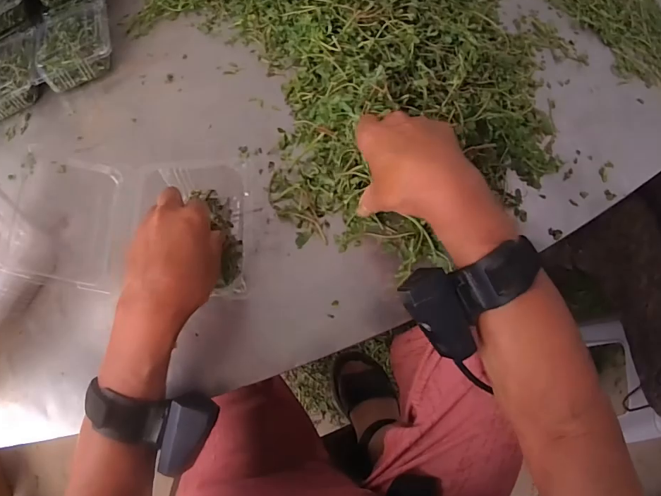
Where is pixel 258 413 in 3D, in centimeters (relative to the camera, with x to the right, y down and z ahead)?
(-8.0, 20.2, 49.4)

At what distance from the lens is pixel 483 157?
41.7 cm

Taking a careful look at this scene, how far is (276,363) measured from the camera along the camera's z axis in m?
0.376

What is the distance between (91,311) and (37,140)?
249 millimetres

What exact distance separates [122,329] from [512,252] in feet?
0.917

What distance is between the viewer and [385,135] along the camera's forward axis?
32.8 centimetres

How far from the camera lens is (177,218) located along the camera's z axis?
322 millimetres

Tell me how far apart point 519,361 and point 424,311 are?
0.271ft

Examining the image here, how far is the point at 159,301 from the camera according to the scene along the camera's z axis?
287mm

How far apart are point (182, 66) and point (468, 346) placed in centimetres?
45.9

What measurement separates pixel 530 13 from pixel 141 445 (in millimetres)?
730

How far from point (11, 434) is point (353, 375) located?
0.505 m

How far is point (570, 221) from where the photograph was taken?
0.431 m

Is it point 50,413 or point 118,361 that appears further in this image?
point 50,413

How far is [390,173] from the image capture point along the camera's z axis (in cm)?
31.2

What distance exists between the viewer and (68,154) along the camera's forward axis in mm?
439

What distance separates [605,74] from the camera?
1.725ft

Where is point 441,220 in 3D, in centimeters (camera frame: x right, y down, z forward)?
(7.6, -1.8, 28.8)

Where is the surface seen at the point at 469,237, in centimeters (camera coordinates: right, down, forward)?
(9.4, -0.6, 28.2)
